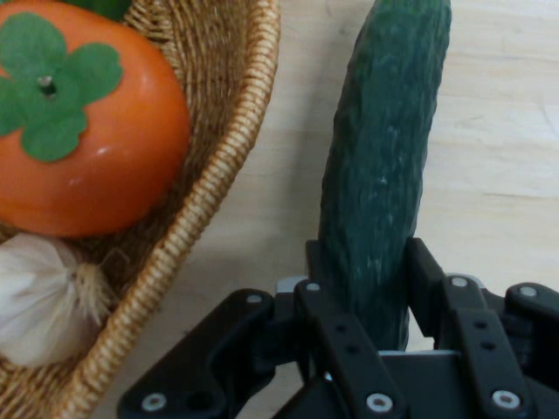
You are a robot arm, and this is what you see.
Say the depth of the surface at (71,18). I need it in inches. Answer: Roughly 7.4 in from the viewpoint.
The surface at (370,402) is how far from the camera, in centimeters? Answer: That's 9.2 cm.
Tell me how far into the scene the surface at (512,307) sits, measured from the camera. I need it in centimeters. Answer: About 14.5 cm from the camera.
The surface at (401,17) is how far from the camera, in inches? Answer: That's 8.0 in.
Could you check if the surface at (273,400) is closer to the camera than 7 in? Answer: No.
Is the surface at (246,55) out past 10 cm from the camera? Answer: Yes.
